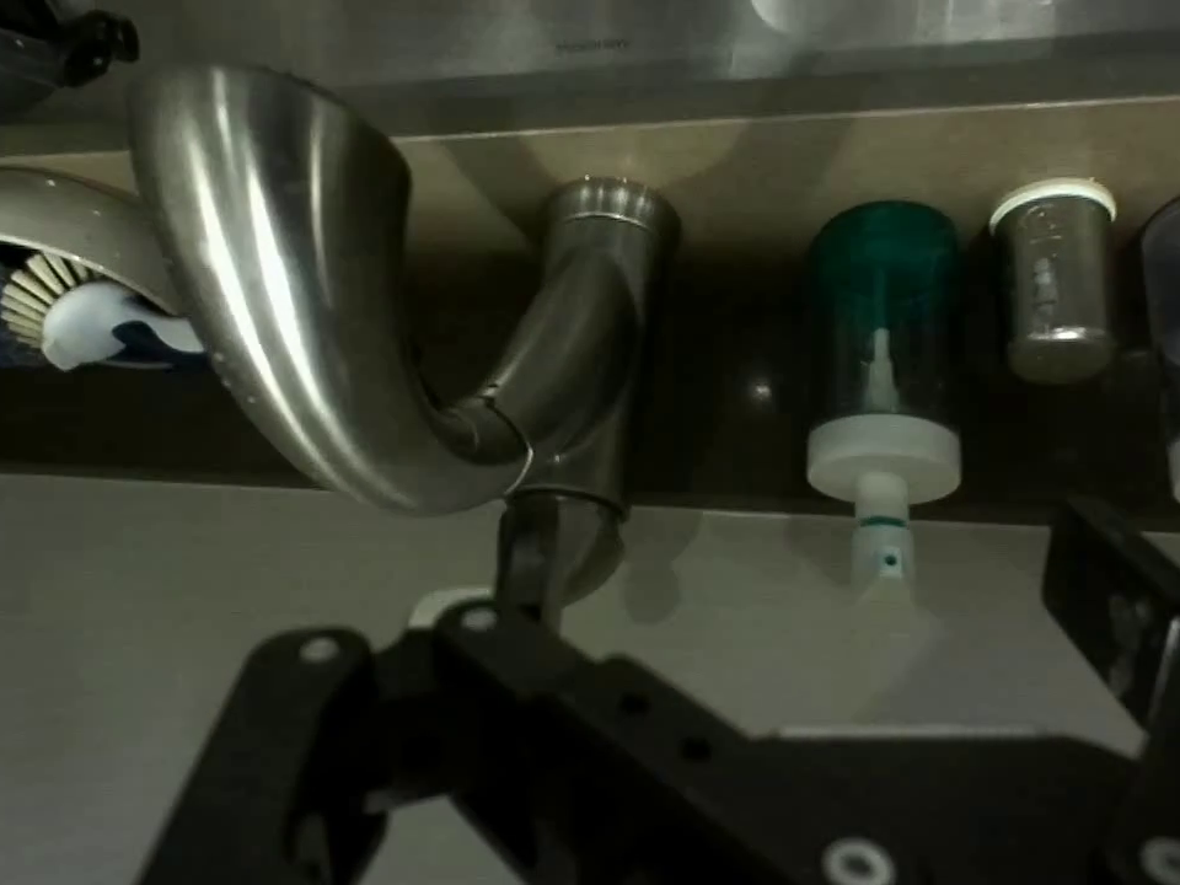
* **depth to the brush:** 0.448 m
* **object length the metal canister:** 0.081 m
